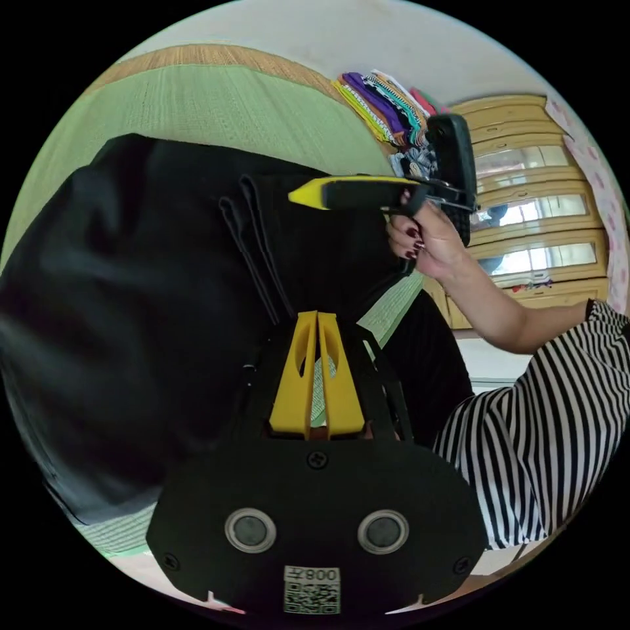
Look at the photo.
Checking: how far is the surface at (304, 260) from my camera right now (inches)? Leave out the unit. 9.2
What's the distance from my viewpoint to the surface at (417, 356) (inches)? Leave out the unit. 16.9
What's the distance to the surface at (437, 367) from the camera position (inches)? Leave out the unit. 16.6
between the surface at (368, 372) and the surface at (317, 285) which is further from camera surface at (317, 285)
Give the depth of the surface at (201, 204) relative to the camera. Report lengths in inches. Leave out the unit. 6.2
What's the z-distance of the surface at (280, 219) from the camera (inches)? Leave out the unit. 8.1
